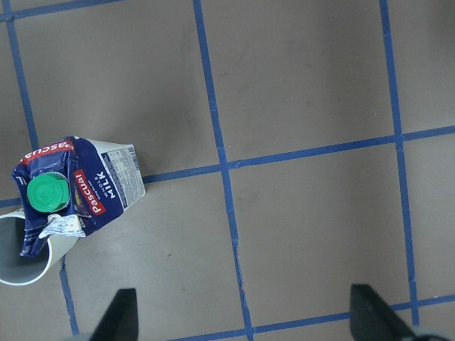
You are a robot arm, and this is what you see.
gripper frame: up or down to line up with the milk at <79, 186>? up
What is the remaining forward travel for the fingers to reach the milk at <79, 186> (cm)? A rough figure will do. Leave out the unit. 15
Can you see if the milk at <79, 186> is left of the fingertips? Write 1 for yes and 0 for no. 1
